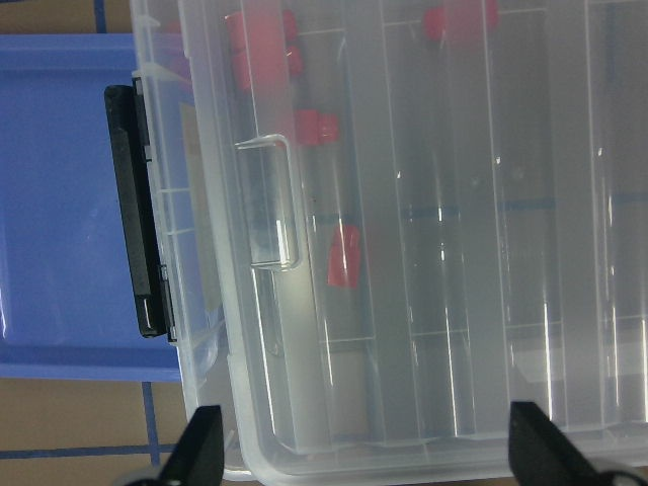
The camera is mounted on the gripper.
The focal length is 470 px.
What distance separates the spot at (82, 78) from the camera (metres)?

0.449 m

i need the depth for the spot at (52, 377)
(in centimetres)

46.3 cm

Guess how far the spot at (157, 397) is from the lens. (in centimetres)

48.7 cm

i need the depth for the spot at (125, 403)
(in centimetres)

48.8 cm

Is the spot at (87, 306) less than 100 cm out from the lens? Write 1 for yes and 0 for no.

1

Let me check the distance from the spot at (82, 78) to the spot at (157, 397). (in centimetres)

32.7 cm

